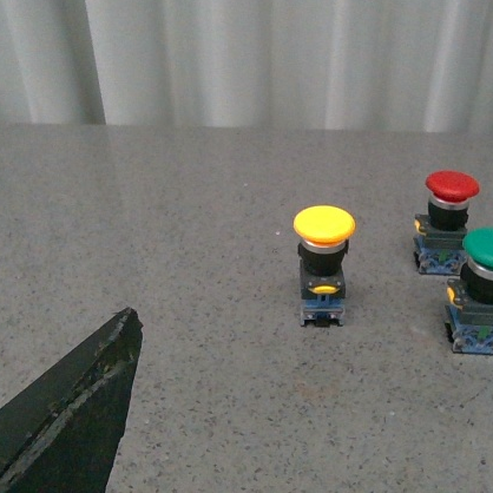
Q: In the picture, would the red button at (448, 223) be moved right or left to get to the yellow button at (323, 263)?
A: Left.
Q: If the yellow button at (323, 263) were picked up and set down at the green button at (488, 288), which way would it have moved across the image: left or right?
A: Right.
